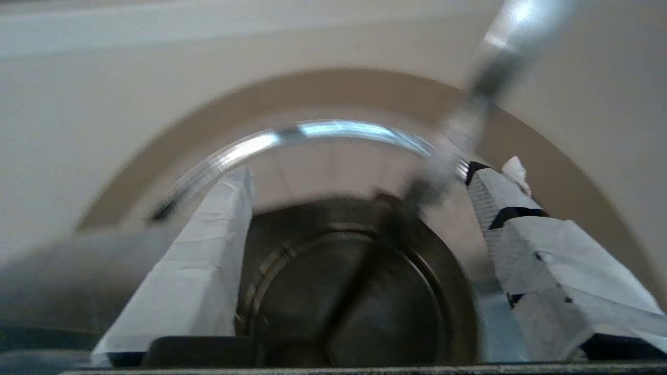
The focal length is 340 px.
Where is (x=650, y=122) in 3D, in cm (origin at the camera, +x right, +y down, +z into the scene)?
(18.5, -3.9, 19.5)

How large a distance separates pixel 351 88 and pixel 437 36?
0.071 metres

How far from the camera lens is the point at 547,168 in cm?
18.9

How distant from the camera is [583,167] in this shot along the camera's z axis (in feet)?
0.620

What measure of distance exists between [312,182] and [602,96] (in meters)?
0.185

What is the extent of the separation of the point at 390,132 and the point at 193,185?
121 millimetres

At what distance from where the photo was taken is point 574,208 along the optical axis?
179mm

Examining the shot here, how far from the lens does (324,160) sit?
20.1 cm

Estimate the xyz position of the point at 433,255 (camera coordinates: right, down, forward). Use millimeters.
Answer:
(51, 35, 174)

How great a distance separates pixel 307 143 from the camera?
204 mm

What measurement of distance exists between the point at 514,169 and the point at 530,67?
0.253 feet

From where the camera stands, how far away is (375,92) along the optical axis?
0.689ft

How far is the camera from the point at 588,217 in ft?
0.581

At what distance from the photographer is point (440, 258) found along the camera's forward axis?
0.173 metres

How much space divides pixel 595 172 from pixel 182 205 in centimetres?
23.6

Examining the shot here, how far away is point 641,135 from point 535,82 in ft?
0.214

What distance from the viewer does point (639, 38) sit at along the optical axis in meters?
0.215

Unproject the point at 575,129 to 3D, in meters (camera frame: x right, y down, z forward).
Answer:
(0.143, -0.035, 0.198)
